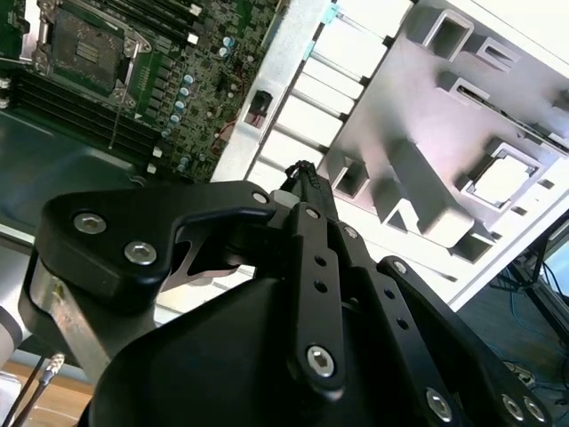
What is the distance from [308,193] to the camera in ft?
0.476

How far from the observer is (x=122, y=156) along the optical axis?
0.366 m

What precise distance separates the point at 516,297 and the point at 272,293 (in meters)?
1.846

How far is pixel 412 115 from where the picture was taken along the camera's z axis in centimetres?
35.0

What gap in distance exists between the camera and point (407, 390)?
6.8 cm

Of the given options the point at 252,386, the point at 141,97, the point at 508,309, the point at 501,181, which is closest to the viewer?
the point at 252,386

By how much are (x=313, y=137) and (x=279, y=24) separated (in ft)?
0.681

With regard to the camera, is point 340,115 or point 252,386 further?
point 340,115

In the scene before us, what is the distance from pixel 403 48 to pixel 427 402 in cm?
32.3

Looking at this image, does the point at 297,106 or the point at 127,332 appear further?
the point at 297,106

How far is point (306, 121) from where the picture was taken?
363 mm

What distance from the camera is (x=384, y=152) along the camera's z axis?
1.223ft

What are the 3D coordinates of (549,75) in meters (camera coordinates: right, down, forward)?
(0.248, -0.126, 0.324)

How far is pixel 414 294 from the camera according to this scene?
11.0cm

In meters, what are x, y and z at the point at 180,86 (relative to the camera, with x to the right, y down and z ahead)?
(-0.096, -0.116, 0.328)

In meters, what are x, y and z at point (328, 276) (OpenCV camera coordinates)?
(0.012, 0.017, 0.091)

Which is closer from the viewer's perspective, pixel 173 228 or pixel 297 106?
pixel 173 228

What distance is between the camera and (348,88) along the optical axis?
0.344 meters

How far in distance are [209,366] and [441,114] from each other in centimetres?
35.5

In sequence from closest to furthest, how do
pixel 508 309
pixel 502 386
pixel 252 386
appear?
pixel 252 386 → pixel 502 386 → pixel 508 309

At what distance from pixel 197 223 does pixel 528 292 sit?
1.300m

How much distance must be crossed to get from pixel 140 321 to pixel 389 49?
330 mm

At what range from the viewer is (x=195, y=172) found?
37.5 cm
